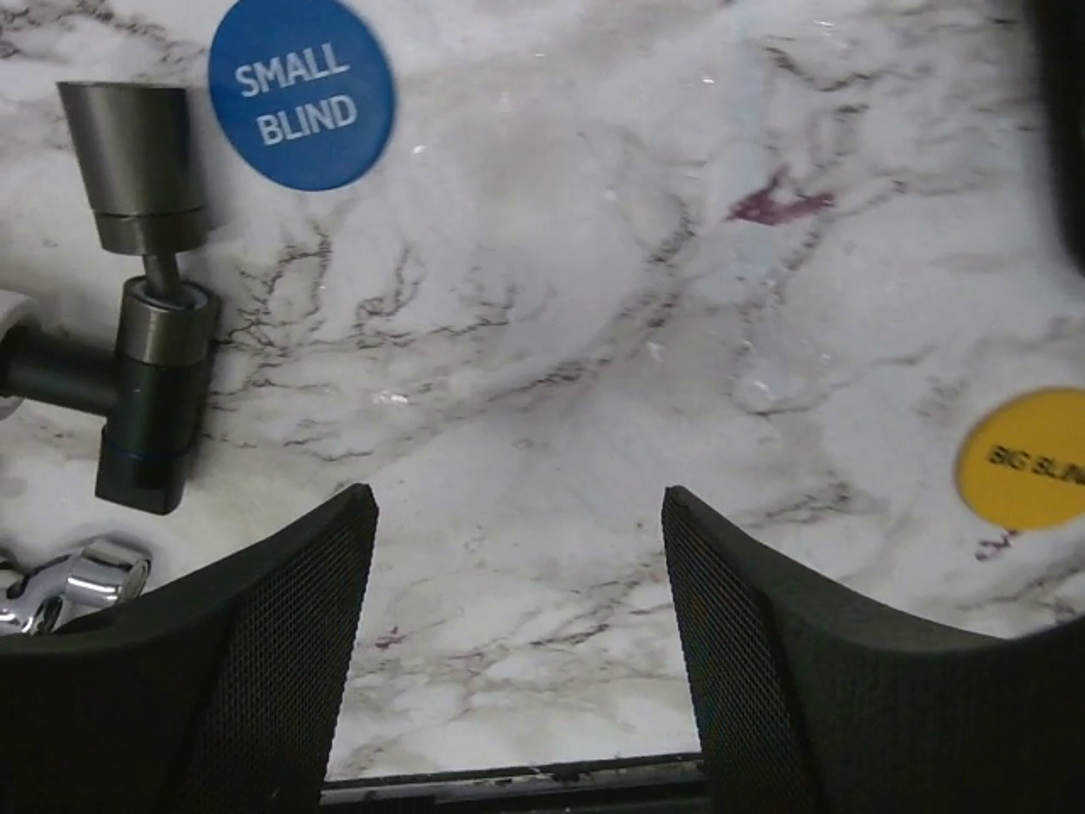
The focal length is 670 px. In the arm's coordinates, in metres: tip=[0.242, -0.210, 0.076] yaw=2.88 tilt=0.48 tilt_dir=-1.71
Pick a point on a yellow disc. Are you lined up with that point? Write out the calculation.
Yellow disc: pixel (1023, 458)
Going straight down, the gripper lands at: (539, 397)
Error right in the picture ≈ 0.148 m
Error up in the picture ≈ -0.014 m
Picture right, in the arm's axes = (cos(yaw), sin(yaw)) = (cos(2.88), sin(2.88)) = (-0.966, 0.259)
Picture up, in the arm's axes = (-sin(yaw), cos(yaw)) = (-0.259, -0.966)
Move = error right · picture right + error up · picture up = 0.148 · (-0.966, 0.259) + (-0.014) · (-0.259, -0.966) = (-0.139, 0.052) m
New position = tip + move = (0.242, -0.210) + (-0.139, 0.052) = (0.103, -0.158) m
Distance to move = √((-0.139)² + 0.052²) = 0.148 m
Lined up (within 0.02 m)? 0.148 ≥ 0.02, so no
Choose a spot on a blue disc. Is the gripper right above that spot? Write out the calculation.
Blue disc: pixel (304, 92)
Going straight down, the gripper lands at: (539, 397)
Error right in the picture ≈ -0.062 m
Error up in the picture ≈ 0.087 m
Picture right, in the arm's axes = (cos(yaw), sin(yaw)) = (cos(2.88), sin(2.88)) = (-0.966, 0.259)
Picture up, in the arm's axes = (-sin(yaw), cos(yaw)) = (-0.259, -0.966)
Move = error right · picture right + error up · picture up = -0.062 · (-0.966, 0.259) + 0.087 · (-0.259, -0.966) = (0.037, -0.100) m
New position = tip + move = (0.242, -0.210) + (0.037, -0.100) = (0.279, -0.310) m
Distance to move = √(0.037² + (-0.100)²) = 0.107 m
Lined up (within 0.02 m)? 0.107 ≥ 0.02, so no
